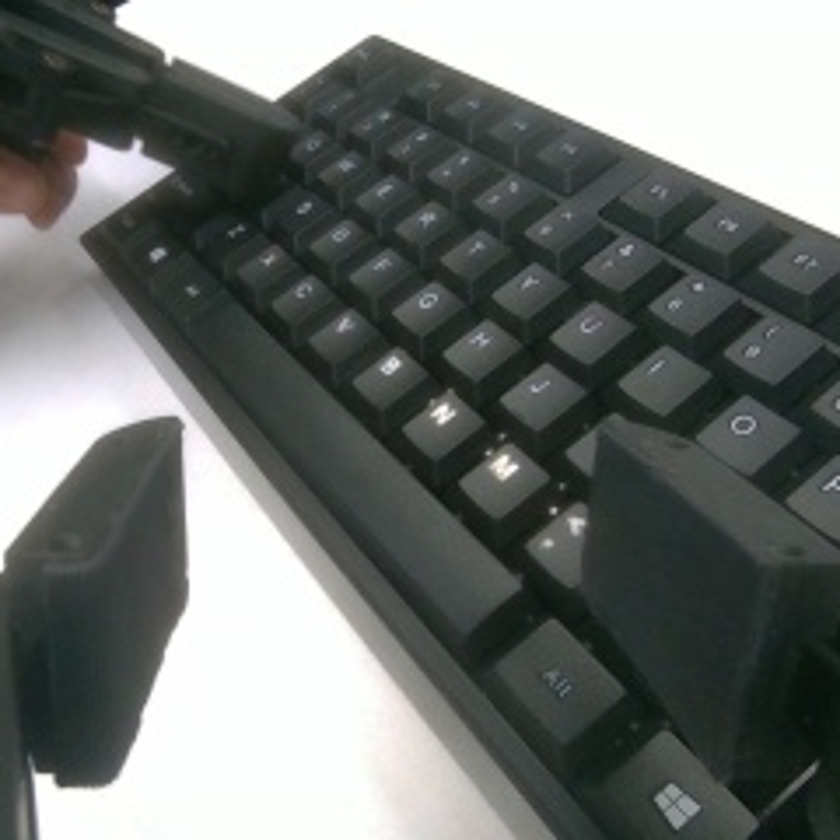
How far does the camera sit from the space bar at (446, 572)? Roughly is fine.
144 mm
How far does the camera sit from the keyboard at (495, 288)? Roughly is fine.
184 mm
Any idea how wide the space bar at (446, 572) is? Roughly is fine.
17 mm
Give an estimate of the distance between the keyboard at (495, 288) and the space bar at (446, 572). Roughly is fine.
75 mm
